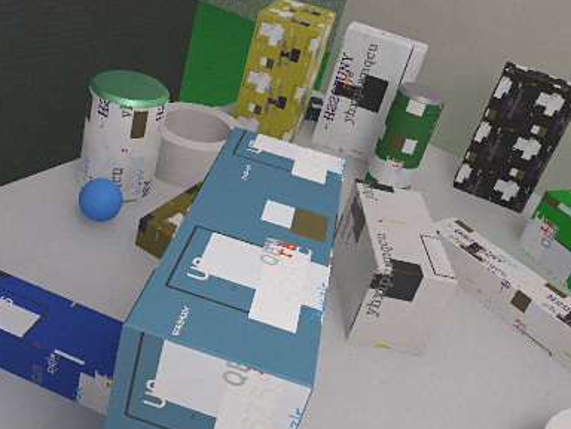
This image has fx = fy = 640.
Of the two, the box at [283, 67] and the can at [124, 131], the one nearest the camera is the can.
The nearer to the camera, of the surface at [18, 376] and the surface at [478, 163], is the surface at [18, 376].
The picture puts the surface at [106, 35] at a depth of 916 millimeters.
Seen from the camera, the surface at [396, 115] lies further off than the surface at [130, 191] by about 97 millimeters.
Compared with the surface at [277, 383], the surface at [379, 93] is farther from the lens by 570 millimeters.
